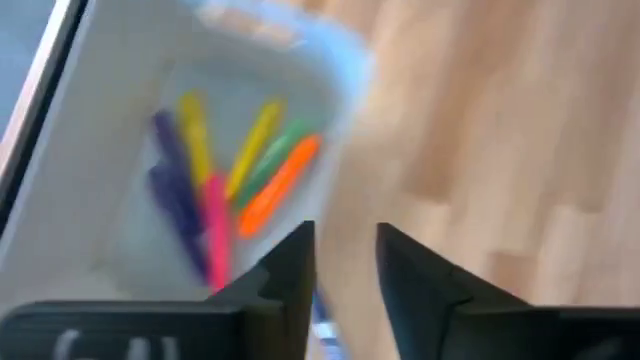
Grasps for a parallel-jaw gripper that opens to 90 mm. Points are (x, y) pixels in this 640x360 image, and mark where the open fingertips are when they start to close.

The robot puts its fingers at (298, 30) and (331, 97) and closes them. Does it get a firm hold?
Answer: Yes

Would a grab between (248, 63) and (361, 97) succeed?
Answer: No

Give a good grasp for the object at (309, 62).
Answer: [[279, 90], [356, 29]]

